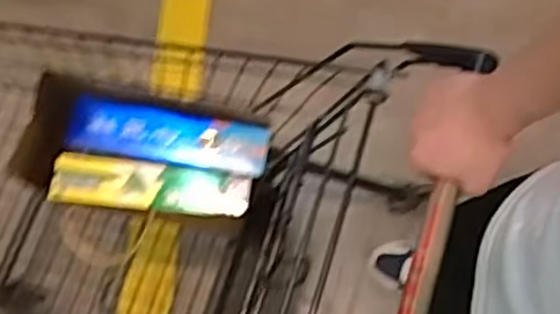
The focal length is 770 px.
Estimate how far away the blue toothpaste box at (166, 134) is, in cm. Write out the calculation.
Opposite edges: (68, 118), (270, 145)
Actual span ≈ 24.7 cm
Span in the image = √((270 - 68)² + (145 - 118)²) = 204 px
Distance = focal length × actual span / span in the image = 770 × 24.7 / 204 = 93.2 cm
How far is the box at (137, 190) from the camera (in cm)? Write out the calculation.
Opposite edges: (51, 175), (250, 200)
Actual span ≈ 24.0 cm
Span in the image = √((250 - 51)² + (200 - 175)²) = 201 px
Distance = focal length × actual span / span in the image = 770 × 24.0 / 201 = 91.9 cm
